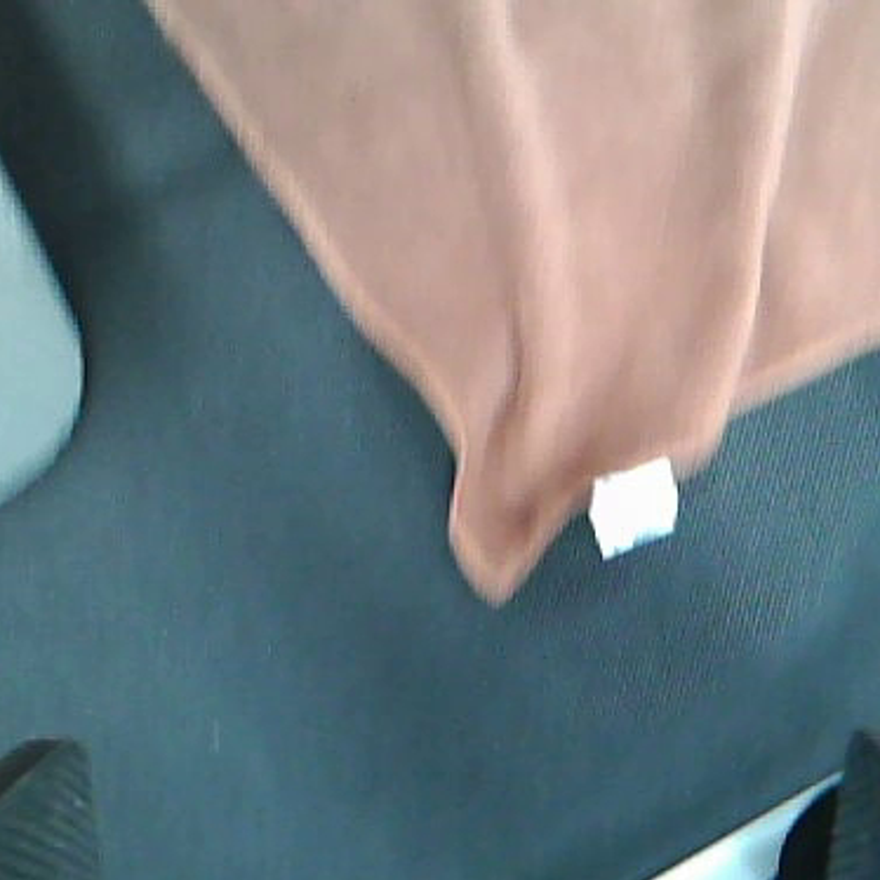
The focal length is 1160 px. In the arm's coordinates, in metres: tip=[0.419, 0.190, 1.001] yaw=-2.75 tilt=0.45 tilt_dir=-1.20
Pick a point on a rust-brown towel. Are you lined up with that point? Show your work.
Rust-brown towel: at (612, 222)
Spot straight below the gripper: (435, 672)
Gap right in the picture: about 0.059 m
Gap up in the picture: about 0.157 m
Picture right, in the arm's axes = (cos(yaw), sin(yaw)) = (cos(-2.75), sin(-2.75)) = (-0.924, -0.382)
Picture up, in the arm's axes = (-sin(yaw), cos(yaw)) = (0.382, -0.924)
Move = gap right * picture right + gap up * picture up = 0.059 * (-0.924, -0.382) + 0.157 * (0.382, -0.924) = (0.005, -0.168) m
New position = tip + move = (0.419, 0.190) + (0.005, -0.168) = (0.424, 0.022) m
Length of the move = sqrt(0.005^2 + (-0.168)^2) = 0.168 m
Lined up (within 0.02 m)? 0.168 >= 0.02, so no
